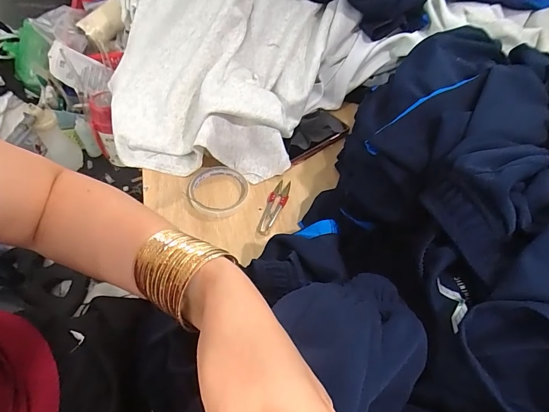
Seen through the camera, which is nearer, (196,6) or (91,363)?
(91,363)

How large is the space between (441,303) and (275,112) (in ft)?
1.121

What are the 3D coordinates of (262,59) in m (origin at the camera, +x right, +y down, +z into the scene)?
(-0.021, -0.251, 0.586)

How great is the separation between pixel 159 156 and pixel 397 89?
36.5 cm

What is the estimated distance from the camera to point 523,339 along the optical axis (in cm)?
24.4

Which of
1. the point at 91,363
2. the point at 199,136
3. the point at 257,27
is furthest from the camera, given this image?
the point at 257,27

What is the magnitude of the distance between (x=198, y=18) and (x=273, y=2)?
12.8cm

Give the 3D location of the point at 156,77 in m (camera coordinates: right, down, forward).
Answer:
(-0.193, -0.211, 0.560)

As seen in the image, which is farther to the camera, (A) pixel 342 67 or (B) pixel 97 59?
(B) pixel 97 59

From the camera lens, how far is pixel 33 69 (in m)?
1.255

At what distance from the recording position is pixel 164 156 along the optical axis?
0.547 metres

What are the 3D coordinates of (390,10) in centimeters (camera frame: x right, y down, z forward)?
(19.3, -32.5, 56.7)

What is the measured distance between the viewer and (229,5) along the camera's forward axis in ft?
1.736

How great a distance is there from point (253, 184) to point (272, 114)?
0.353 feet

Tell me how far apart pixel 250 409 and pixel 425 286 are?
18.8cm

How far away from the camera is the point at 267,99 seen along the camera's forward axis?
0.520 m

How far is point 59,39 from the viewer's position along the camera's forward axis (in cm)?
110.3

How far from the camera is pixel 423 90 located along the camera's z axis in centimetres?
39.2

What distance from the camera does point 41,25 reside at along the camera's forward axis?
114.4cm

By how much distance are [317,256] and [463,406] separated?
0.580 ft

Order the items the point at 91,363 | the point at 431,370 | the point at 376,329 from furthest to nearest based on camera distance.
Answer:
1. the point at 91,363
2. the point at 431,370
3. the point at 376,329

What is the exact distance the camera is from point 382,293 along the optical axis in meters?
0.277

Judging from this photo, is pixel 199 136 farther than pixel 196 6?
No
